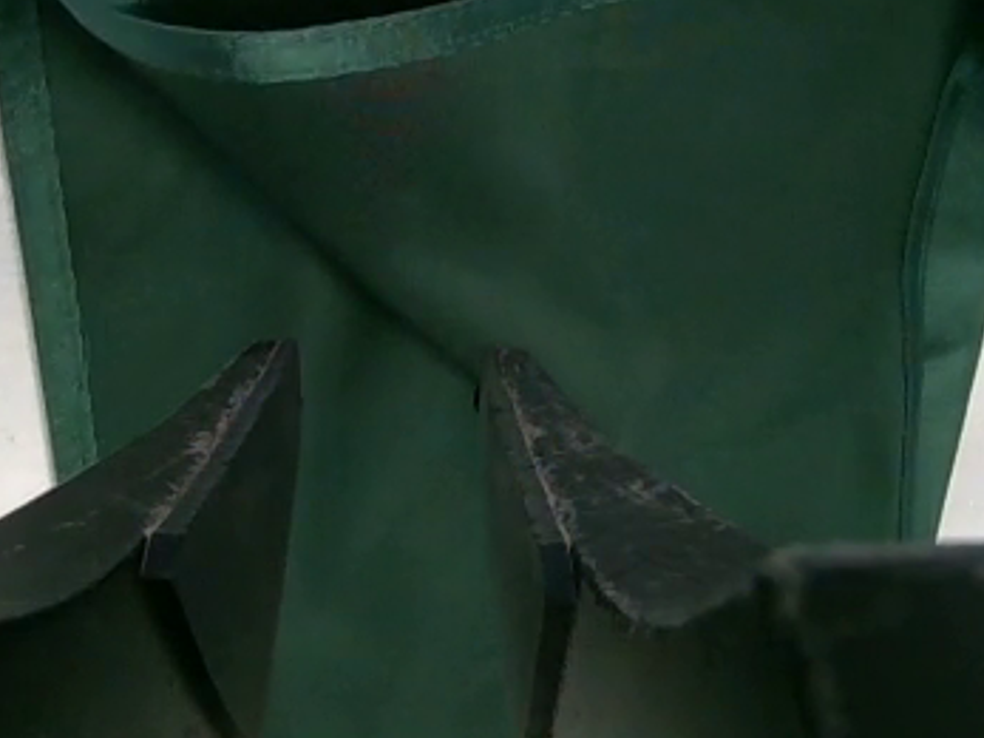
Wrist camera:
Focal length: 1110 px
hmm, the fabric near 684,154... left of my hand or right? right
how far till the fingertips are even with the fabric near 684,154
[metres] 0.095 metres
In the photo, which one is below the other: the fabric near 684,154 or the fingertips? the fingertips
